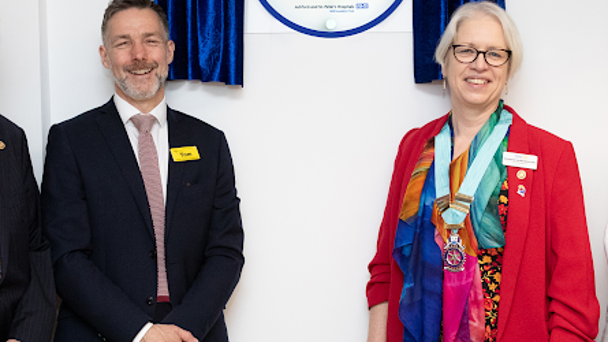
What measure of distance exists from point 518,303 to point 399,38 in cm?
108

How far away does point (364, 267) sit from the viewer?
2599mm

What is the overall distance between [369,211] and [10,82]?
1.38 meters

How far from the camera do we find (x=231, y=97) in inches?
103

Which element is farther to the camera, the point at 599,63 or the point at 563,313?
the point at 599,63

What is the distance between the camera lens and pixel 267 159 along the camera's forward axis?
2.62 m

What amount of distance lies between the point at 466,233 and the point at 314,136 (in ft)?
2.61

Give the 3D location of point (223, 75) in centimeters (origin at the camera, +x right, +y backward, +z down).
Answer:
(-29, -253, -34)

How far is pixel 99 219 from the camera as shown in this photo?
87.1 inches

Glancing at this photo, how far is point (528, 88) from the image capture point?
101 inches

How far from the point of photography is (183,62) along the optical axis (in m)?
2.55

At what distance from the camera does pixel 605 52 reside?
99.5 inches

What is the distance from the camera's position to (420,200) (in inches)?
83.2

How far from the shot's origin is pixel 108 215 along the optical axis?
2.21 meters

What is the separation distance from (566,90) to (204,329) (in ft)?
5.09

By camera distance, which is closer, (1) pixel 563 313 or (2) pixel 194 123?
(1) pixel 563 313

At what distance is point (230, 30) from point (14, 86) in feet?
2.60

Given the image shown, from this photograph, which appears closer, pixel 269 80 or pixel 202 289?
pixel 202 289

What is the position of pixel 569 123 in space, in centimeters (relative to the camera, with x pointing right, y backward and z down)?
(98, -254, -17)

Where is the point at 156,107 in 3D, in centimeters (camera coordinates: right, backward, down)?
(-49, -234, -21)

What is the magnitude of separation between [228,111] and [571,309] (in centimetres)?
138
